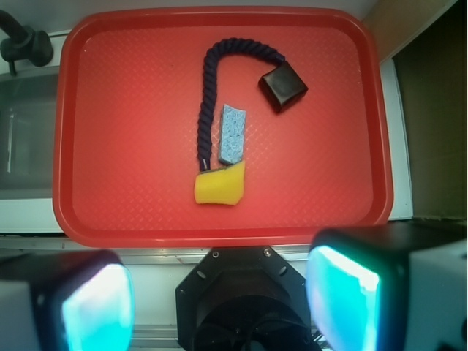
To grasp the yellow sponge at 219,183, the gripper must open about 58 mm.
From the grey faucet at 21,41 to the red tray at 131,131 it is 186 mm.
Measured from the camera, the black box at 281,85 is 293 mm away.
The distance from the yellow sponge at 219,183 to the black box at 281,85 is 142 mm.
